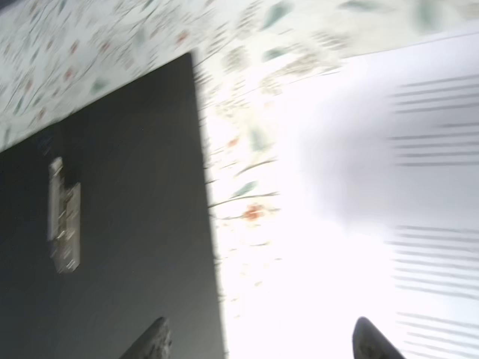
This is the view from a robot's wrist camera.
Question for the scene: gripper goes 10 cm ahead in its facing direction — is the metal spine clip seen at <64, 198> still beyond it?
Yes.

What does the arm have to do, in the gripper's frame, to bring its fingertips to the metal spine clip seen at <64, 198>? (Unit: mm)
263 mm left / 76 mm down / 239 mm forward.

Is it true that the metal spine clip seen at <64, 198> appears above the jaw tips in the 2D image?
Yes.

